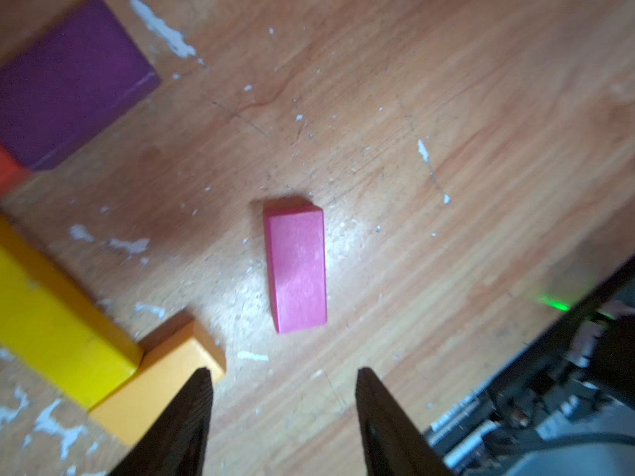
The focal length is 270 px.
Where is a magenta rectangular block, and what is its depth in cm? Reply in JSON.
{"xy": [295, 230], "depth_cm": 12.6}
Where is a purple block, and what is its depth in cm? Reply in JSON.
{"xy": [83, 75], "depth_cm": 9.9}
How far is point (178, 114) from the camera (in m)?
0.118
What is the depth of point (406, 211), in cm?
15.7
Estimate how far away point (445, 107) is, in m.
0.147
